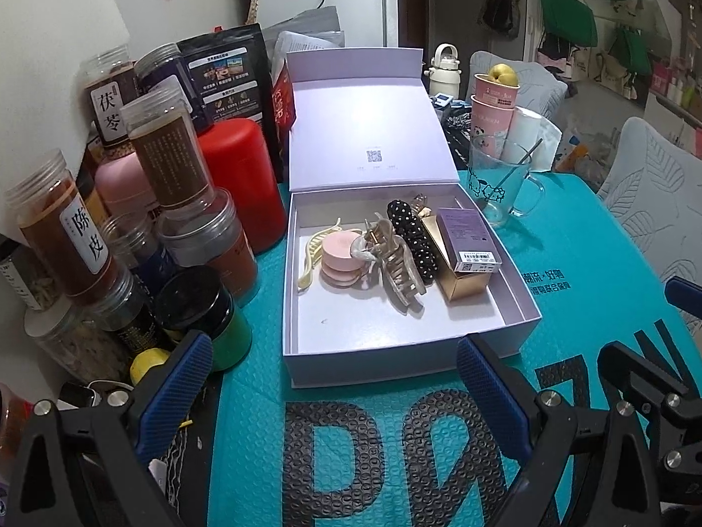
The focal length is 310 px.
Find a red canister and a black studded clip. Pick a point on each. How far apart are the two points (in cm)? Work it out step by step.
Red canister: pixel (238, 188), depth ~ 31.2 cm
Black studded clip: pixel (413, 238), depth ~ 32.7 cm
Offset in the image plane ~ 19.6 cm
Depth offset = 32.7 - 31.2 = 1.5 cm
Straight-line distance = sqrt(offset in the image plane**2 + depth offset**2) = sqrt(19.6**2 + 1.5**2) = 19.7 cm
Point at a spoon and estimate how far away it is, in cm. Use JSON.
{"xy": [527, 155], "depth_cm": 33.2}
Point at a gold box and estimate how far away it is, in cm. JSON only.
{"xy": [463, 280], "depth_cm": 27.8}
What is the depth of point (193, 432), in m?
0.21
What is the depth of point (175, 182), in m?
0.24
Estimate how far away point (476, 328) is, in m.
0.27
